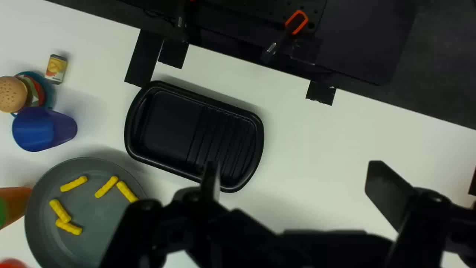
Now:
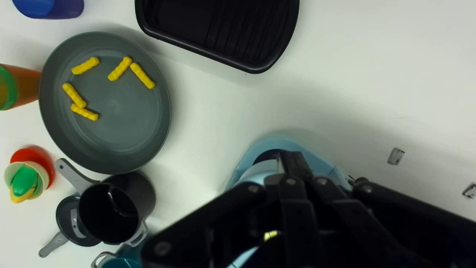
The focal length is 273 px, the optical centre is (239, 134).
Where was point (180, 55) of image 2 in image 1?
[162, 174]
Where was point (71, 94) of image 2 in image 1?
[57, 210]
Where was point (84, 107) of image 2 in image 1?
[69, 221]
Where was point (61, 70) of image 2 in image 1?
[49, 188]
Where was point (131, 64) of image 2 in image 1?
[118, 183]
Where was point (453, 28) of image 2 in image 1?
[388, 154]
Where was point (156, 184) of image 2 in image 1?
out of view
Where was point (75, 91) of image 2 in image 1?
[62, 207]
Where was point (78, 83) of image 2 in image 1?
[65, 199]
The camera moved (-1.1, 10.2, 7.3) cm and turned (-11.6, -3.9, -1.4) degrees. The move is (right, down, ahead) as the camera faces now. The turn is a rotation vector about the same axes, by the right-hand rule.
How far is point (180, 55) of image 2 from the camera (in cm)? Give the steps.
Same point in image 1: (162, 174)
Lens distortion: small
Corrected for the turn = (162, 174) rotated by (11.6, 3.9, 1.4) degrees = (182, 117)
Parallax in y = 117 - 55 = 62 px
Pixels from centre = 117 - 134 = -17 px
Depth = (focal length * move down - pixels from centre * move ahead) / parallax = (273 * 10.2 - (-17) * 7.3) / 62 = (2784.6 - (-124.1)) / 62 = 2908.7 / 62 = 46.9 cm
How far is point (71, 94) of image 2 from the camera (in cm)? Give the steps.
Same point in image 1: (57, 210)
Lens distortion: small
Corrected for the turn = (57, 210) rotated by (11.6, 3.9, 1.4) degrees = (87, 147)
Parallax in y = 147 - 94 = 53 px
Pixels from centre = 147 - 134 = 13 px
Depth = (focal length * move down - pixels from centre * move ahead) / parallax = (273 * 10.2 - 13 * 7.3) / 53 = (2784.6 - 94.9) / 53 = 2689.7 / 53 = 50.7 cm
